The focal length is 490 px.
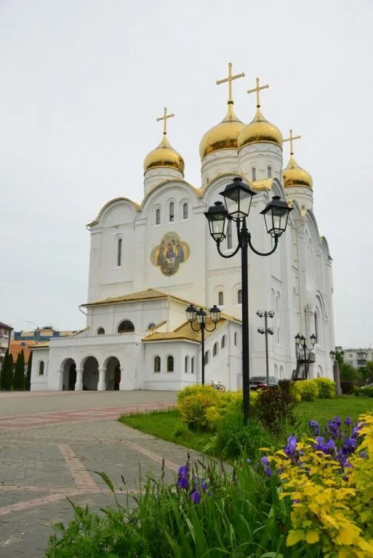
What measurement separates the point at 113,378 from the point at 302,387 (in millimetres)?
15211

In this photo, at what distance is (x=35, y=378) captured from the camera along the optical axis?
3388 cm

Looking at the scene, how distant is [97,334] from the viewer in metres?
32.7

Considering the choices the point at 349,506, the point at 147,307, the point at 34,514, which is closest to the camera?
the point at 349,506

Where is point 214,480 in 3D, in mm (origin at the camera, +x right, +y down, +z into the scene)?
(208, 1480, 3572)

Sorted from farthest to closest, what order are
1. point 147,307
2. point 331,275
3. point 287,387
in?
point 331,275
point 147,307
point 287,387

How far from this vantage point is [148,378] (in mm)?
28531

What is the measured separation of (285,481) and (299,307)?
37.3 m

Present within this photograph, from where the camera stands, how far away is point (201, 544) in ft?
8.50

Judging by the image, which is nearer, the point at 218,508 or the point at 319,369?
the point at 218,508

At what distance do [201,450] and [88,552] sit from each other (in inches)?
213

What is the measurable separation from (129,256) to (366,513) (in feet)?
123

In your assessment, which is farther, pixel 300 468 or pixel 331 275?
pixel 331 275

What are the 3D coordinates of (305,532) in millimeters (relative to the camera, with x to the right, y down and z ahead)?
(486, 1038, 1995)

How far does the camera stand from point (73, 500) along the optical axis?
4852 mm

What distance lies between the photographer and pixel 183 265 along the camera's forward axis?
36.3 metres

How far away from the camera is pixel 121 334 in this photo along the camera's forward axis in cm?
2914

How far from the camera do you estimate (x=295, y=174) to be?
4597 cm

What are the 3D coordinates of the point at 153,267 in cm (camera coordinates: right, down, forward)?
(-252, -87, 3756)

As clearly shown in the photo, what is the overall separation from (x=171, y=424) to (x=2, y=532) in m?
7.25

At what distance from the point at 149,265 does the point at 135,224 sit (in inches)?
156

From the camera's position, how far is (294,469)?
2467mm

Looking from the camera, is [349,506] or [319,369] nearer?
[349,506]
